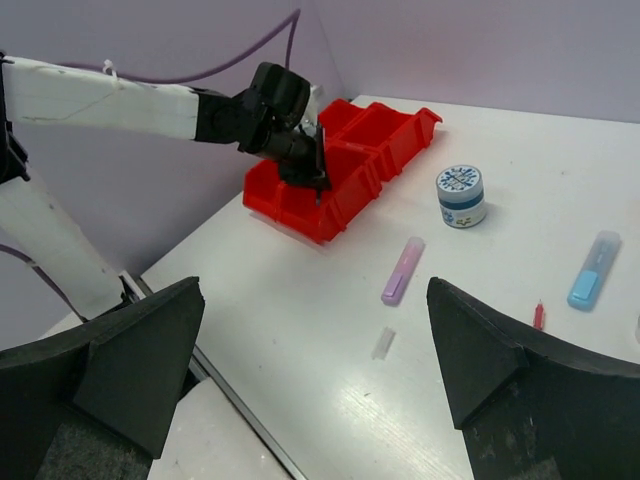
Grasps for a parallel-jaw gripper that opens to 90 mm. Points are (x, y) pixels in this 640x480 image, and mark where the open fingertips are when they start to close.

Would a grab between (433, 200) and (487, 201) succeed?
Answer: Yes

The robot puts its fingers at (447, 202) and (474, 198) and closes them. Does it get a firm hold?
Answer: No

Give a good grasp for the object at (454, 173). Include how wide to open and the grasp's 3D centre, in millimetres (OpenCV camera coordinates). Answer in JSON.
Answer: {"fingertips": [[431, 200], [490, 189]], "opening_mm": 84, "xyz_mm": [194, -62, 575]}

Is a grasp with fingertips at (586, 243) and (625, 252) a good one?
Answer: No

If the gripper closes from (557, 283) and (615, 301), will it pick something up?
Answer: Yes

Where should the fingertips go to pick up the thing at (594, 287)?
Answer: [[570, 270], [614, 282]]

